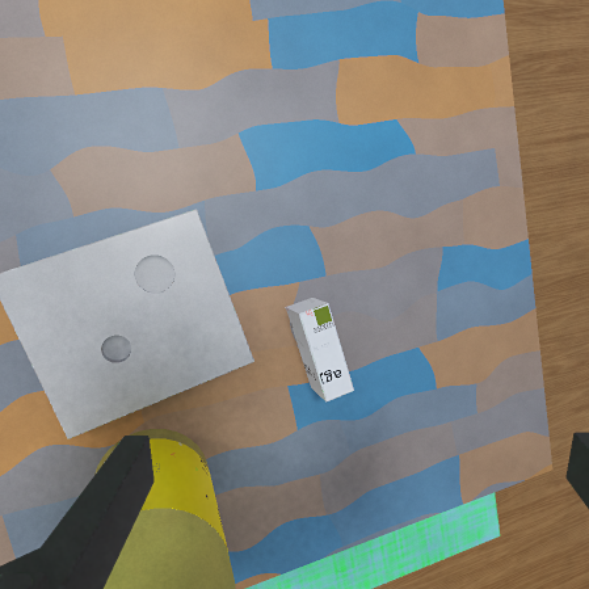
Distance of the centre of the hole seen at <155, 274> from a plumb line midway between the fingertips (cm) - 5.5 centimetres
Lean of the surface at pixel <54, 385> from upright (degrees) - 90°
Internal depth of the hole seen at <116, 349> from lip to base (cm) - 0.6 centimetres
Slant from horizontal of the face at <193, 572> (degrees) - 60°
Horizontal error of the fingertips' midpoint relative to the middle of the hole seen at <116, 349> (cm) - 6.3 centimetres
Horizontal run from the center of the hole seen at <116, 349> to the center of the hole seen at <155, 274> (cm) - 4.1 centimetres
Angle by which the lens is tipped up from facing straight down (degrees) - 16°
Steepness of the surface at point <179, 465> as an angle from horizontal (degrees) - 90°
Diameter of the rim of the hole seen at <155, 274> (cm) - 1.9 centimetres
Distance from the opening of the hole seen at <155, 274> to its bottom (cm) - 0.4 centimetres
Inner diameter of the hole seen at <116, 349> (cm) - 1.4 centimetres
